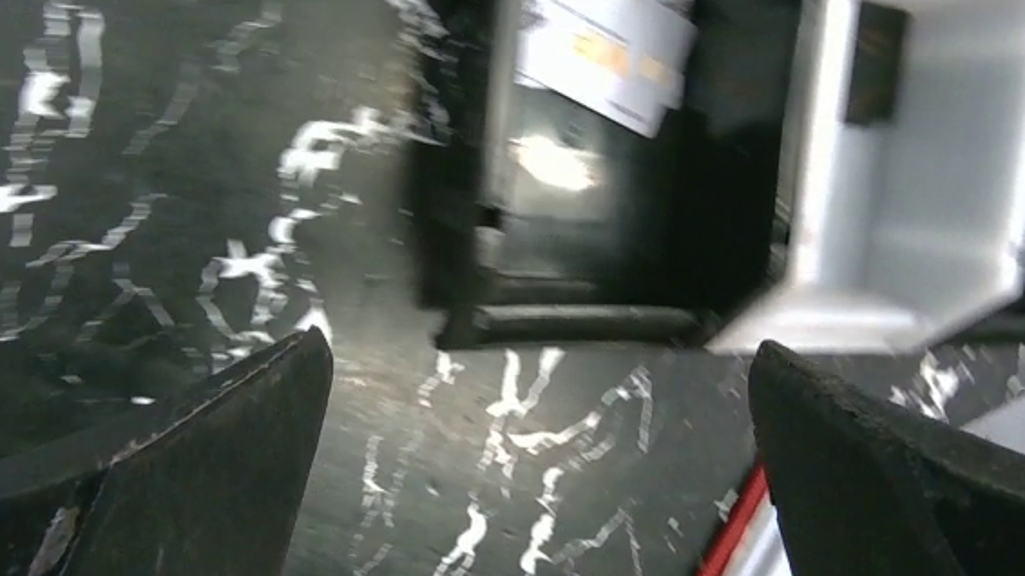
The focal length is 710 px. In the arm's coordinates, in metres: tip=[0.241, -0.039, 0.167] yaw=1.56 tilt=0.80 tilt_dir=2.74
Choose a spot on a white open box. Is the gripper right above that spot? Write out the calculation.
White open box: pixel (938, 187)
Going straight down, the gripper lands at: (406, 259)
Offset right in the picture ≈ 0.240 m
Offset up in the picture ≈ 0.029 m
Picture right, in the arm's axes = (cos(yaw), sin(yaw)) = (cos(1.56), sin(1.56)) = (0.011, 1.000)
Picture up, in the arm's axes = (-sin(yaw), cos(yaw)) = (-1.000, 0.011)
Move = offset right × picture right + offset up × picture up = 0.240 × (0.011, 1.000) + 0.029 × (-1.000, 0.011) = (-0.026, 0.240) m
New position = tip + move = (0.241, -0.039) + (-0.026, 0.240) = (0.215, 0.201) m
Length of the move = √((-0.026)² + 0.240²) = 0.241 m
Lined up (within 0.02 m)? 0.241 ≥ 0.02, so no
